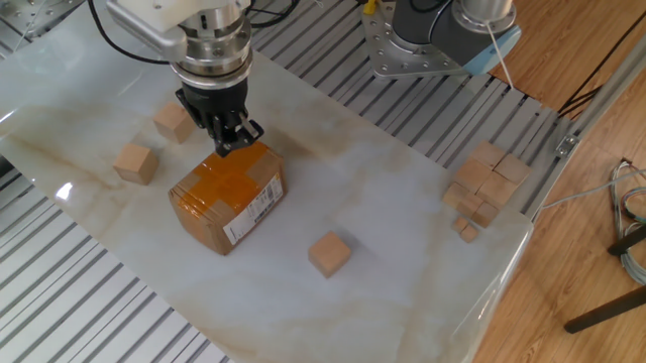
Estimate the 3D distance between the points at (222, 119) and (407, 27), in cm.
55.5
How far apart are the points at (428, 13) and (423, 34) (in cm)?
4.8
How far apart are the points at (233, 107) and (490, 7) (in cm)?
50.3
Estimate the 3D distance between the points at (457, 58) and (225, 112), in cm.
53.9
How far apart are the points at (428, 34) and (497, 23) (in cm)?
14.8
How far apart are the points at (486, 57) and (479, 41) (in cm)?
3.2
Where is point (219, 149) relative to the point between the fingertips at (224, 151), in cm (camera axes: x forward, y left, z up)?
-2.0, 0.3, 0.2
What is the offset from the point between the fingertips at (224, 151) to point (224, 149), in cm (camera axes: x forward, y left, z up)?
-2.0, -0.4, 0.1
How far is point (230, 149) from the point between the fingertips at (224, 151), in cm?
2.4
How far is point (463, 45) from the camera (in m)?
0.873
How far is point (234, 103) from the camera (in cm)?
53.5
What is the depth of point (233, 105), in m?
0.536
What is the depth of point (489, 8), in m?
0.790
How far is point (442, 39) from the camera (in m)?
0.908
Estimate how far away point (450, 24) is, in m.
0.878
